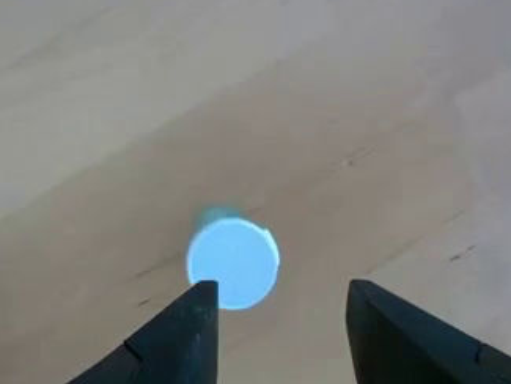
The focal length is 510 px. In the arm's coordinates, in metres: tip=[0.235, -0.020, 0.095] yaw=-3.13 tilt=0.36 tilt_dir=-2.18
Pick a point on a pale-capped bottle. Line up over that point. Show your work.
Pale-capped bottle: pixel (233, 260)
Spot straight below the gripper: (236, 278)
Error right in the picture: about -0.001 m
Error up in the picture: about 0.005 m
Picture right, in the arm's axes = (cos(yaw), sin(yaw)) = (cos(-3.13), sin(-3.13)) = (-1.000, -0.012)
Picture up, in the arm's axes = (-sin(yaw), cos(yaw)) = (0.012, -1.000)
Move = error right * picture right + error up * picture up = -0.001 * (-1.000, -0.012) + 0.005 * (0.012, -1.000) = (0.001, -0.005) m
New position = tip + move = (0.235, -0.020) + (0.001, -0.005) = (0.236, -0.025) m
Length of the move = sqrt(0.001^2 + (-0.005)^2) = 0.005 m
Lined up to begin with (within 0.02 m)? 0.005 < 0.02, so yes
